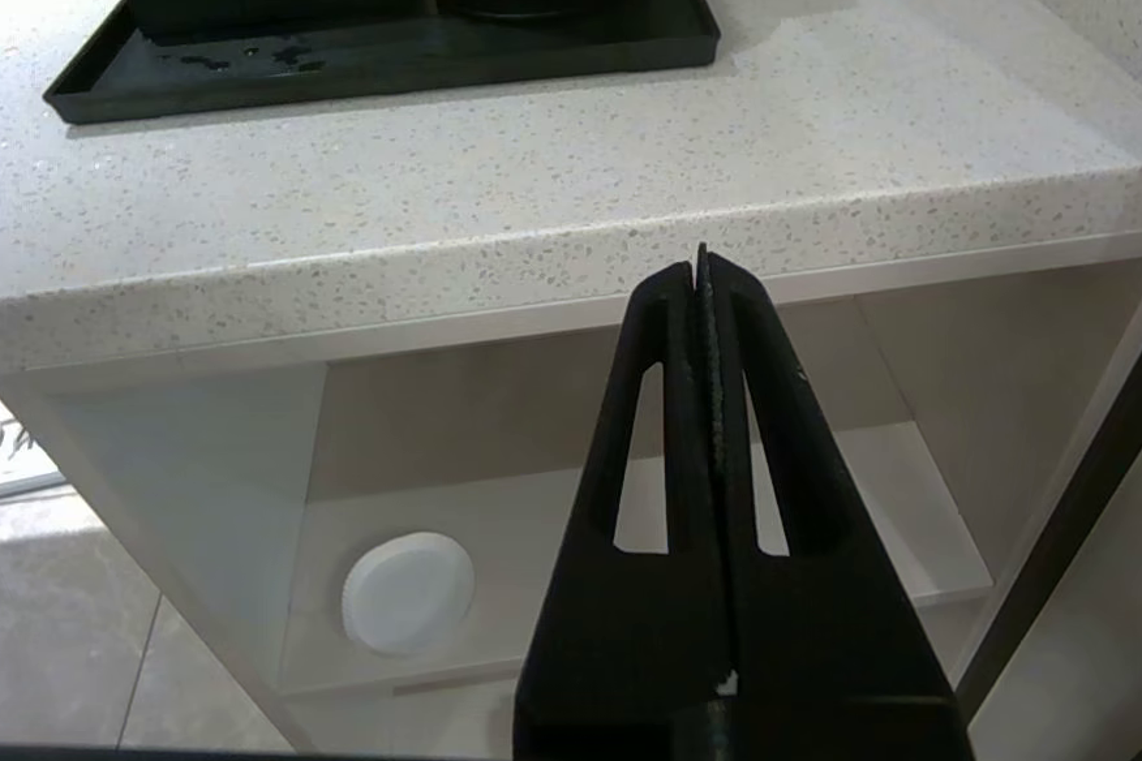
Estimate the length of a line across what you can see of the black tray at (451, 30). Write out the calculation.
True span ≈ 34.7 cm
Edge pixels: (65, 67), (708, 6)
Span in pixels = √((708 − 65)² + (67 − 6)²) = 646 px
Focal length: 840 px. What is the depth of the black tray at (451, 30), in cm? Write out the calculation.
Distance from the camera = focal length × true span ÷ span in pixels = 840 × 34.7 ÷ 646 = 45.1 cm
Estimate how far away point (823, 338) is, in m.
0.826
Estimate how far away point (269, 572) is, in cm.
60.8
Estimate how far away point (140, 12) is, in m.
0.486
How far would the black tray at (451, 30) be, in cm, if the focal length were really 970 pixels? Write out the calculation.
Distance from the camera = focal length × true span ÷ span in pixels = 970 × 34.7 ÷ 646 = 52.1 cm
